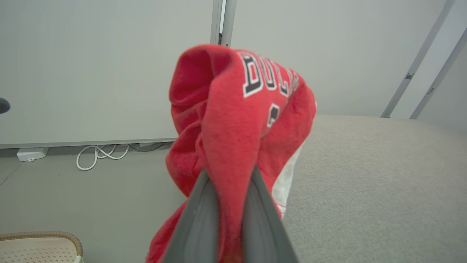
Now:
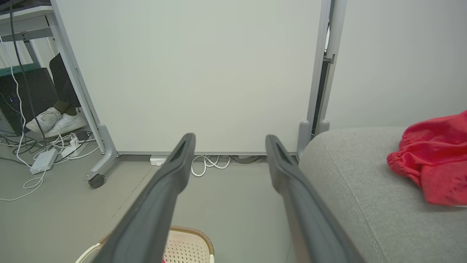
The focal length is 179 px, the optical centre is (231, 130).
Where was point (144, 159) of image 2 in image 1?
[8, 154]
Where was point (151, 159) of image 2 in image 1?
[19, 154]
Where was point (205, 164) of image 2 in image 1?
[97, 155]
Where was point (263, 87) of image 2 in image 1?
[157, 69]
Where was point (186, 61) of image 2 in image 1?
[56, 28]
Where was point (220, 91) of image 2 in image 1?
[105, 70]
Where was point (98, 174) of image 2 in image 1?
out of view
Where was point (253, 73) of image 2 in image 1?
[145, 53]
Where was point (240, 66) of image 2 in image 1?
[129, 43]
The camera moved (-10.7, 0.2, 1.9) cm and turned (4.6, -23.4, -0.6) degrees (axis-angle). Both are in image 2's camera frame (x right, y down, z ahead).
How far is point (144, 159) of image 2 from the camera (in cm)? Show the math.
Match in image 1: (8, 154)
Lens distortion: too large to triangulate
Depth ≈ 98.5 cm
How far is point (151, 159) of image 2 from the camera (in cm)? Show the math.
Match in image 1: (19, 154)
Lens distortion: too large to triangulate
Depth ≈ 94.3 cm
